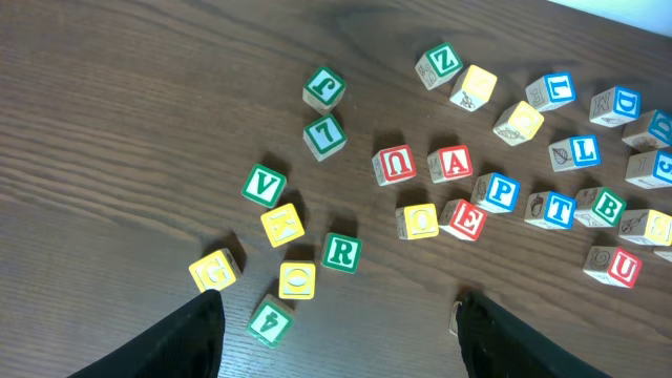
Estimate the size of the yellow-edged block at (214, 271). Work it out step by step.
True size ≈ 3.0 cm
Edges: (207, 256), (223, 288)
Apparent size = √((223 − 207)² + (288 − 256)²) = 36 px
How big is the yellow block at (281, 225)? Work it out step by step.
True size ≈ 3.1 cm
Edges: (265, 232), (298, 218)
Apparent size = √((298 − 265)² + (232 − 218)²) = 36 px
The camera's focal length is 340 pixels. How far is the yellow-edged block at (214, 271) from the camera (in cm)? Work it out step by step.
Depth = focal length × true size / apparent size = 340 × 3.0 / 36 = 28.3 cm
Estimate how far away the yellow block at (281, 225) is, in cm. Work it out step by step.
Depth = focal length × true size / apparent size = 340 × 3.1 / 36 = 29.3 cm
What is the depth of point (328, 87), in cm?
31.6
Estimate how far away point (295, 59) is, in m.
0.347
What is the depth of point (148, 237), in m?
0.310
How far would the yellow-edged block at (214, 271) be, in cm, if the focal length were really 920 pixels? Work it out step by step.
Depth = focal length × true size / apparent size = 920 × 3.0 / 36 = 76.7 cm
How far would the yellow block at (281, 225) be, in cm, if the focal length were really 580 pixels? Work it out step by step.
Depth = focal length × true size / apparent size = 580 × 3.1 / 36 = 49.9 cm
